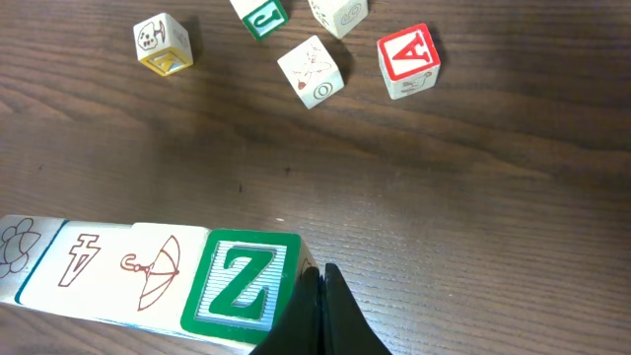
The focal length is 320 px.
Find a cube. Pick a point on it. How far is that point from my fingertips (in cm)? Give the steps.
Where the fingertips would meet: at (311, 293), depth ≈ 9.5 cm
Cube: at (408, 59), depth ≈ 18.4 cm
Forward = object depth − fingertip depth = 18.4 − 9.5 = 8.9 cm
Right of the fingertips ≈ 5.6 cm
Down from the fingertips ≈ -10.2 cm
Straight-line distance = √(forward² + right² + down²) = √(8.9² + 5.6² + (-10.2)²) = 14.6 cm
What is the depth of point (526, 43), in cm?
19.9
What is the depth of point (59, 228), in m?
0.112
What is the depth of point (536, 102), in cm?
19.2
